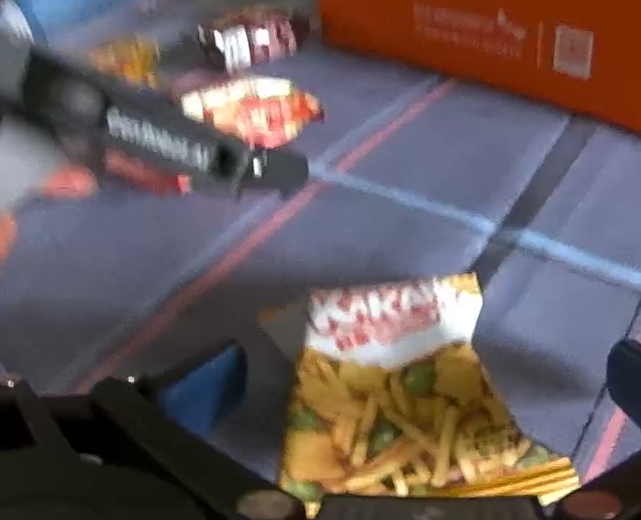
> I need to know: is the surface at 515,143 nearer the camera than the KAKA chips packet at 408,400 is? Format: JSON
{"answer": false}
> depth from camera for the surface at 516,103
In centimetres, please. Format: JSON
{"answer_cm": 27}
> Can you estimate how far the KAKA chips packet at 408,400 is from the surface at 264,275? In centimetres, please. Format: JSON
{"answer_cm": 9}
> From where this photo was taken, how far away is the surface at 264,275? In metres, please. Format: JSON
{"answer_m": 0.20}
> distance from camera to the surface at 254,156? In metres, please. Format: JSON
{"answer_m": 0.21}
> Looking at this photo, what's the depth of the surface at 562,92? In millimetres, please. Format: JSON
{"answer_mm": 250}
